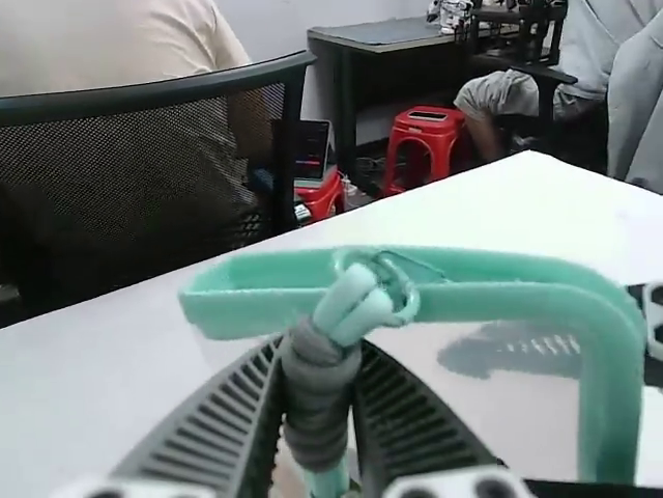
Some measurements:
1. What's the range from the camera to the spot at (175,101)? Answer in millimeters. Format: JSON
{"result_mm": 605}
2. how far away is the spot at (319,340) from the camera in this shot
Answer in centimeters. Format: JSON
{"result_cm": 10.2}
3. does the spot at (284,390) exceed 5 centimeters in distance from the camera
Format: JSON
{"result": true}
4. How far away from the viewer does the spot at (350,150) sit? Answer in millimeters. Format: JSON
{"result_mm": 2180}
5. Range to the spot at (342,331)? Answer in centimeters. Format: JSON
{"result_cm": 10.0}
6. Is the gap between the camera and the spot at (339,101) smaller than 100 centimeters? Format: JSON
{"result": false}
